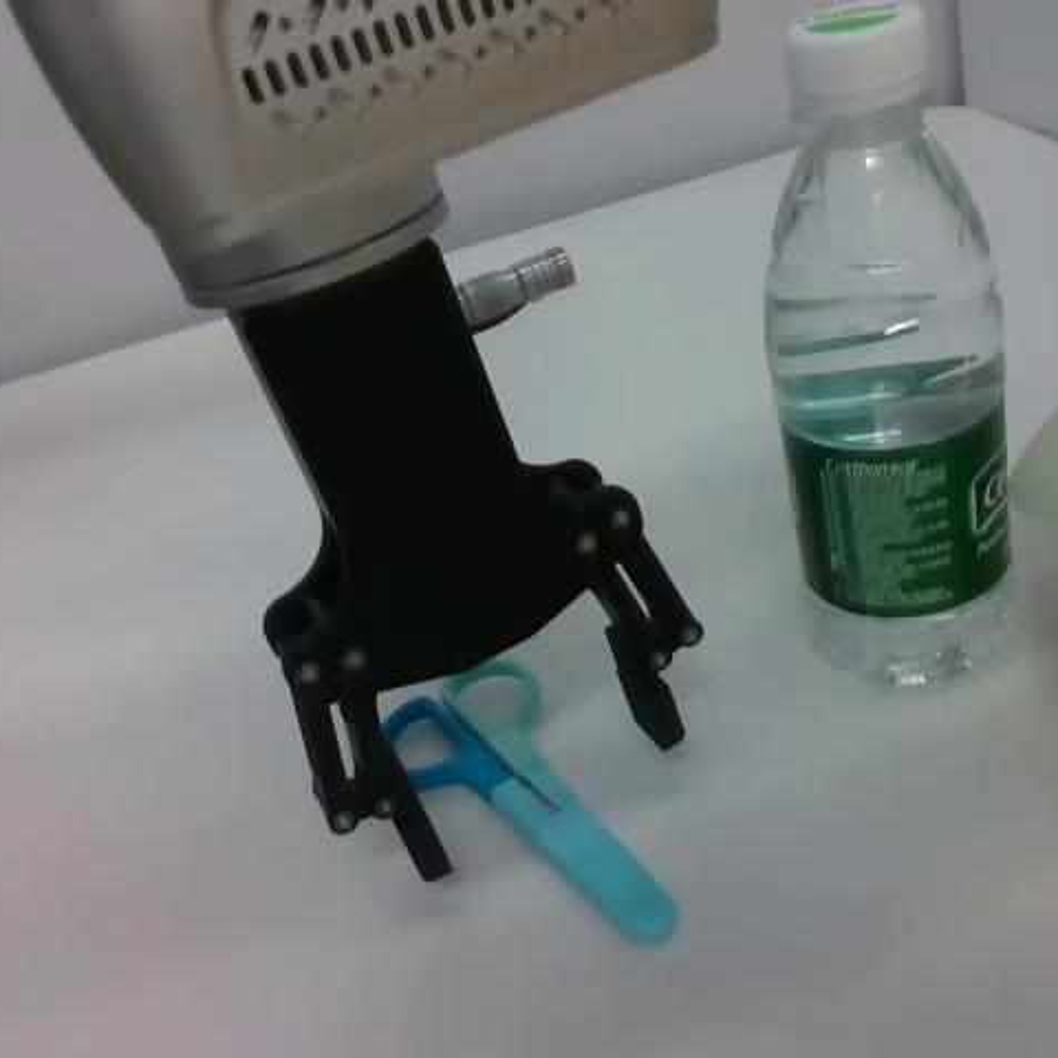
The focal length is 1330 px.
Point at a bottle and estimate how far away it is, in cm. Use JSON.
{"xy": [895, 422], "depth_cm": 32.8}
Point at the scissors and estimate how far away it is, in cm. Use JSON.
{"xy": [547, 823], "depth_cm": 34.9}
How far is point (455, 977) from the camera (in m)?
0.321
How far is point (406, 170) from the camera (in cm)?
23.6
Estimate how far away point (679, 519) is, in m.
0.474
